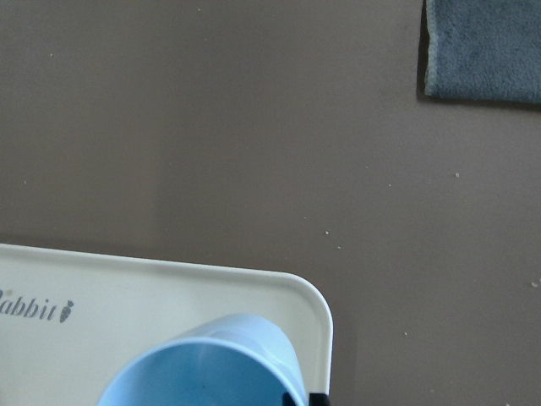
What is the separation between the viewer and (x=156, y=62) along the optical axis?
31.0 centimetres

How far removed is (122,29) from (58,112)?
0.085 metres

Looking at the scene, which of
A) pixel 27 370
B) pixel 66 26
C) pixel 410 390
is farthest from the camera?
pixel 66 26

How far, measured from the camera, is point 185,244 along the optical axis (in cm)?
28.6

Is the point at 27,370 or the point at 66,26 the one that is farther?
the point at 66,26

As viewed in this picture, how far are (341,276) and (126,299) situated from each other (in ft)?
0.510

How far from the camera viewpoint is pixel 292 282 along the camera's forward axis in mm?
264

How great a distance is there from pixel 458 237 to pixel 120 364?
0.822ft

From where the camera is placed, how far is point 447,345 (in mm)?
252

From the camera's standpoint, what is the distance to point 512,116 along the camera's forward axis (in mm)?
265

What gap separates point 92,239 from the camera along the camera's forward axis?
0.296 m

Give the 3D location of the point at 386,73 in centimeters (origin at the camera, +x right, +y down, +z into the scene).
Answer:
(8.3, -9.3, 28.2)

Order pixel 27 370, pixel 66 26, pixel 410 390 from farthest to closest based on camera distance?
pixel 66 26 → pixel 27 370 → pixel 410 390

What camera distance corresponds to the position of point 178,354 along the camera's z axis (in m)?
0.208

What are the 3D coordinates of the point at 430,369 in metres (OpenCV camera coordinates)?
(0.102, 0.108, 0.251)

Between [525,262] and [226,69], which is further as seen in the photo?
[226,69]

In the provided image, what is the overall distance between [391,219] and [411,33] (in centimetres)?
13.6

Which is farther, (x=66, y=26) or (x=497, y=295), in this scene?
(x=66, y=26)

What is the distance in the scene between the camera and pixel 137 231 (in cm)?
29.2

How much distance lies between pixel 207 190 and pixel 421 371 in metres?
0.190

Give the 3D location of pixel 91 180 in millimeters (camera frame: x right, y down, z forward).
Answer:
(-140, -16, 304)

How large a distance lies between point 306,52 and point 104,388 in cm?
28.6

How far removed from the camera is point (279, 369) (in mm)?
190
